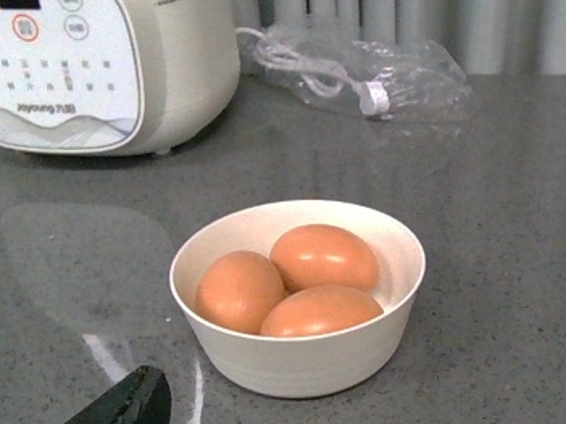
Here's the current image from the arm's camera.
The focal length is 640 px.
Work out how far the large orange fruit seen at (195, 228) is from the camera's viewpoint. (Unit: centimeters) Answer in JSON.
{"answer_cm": null}

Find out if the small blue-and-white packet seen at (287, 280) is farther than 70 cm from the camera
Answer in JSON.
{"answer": null}

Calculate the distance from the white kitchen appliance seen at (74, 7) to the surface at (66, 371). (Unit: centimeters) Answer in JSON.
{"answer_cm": 25.3}

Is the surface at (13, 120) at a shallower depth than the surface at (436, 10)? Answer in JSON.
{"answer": true}

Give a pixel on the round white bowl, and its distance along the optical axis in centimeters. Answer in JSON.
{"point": [303, 366], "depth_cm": 26.1}

